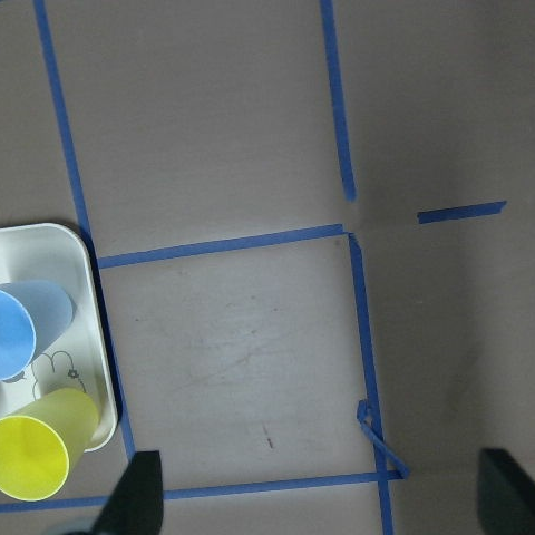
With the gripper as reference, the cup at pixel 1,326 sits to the left.
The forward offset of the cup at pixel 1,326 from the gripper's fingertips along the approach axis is 29.5 centimetres.
